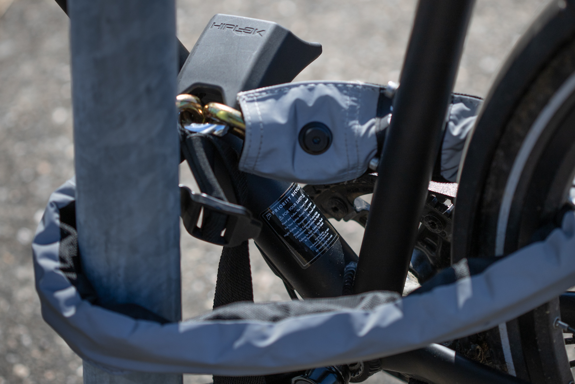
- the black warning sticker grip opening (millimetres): 40
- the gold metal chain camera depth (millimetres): 709
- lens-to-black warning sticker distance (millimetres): 807
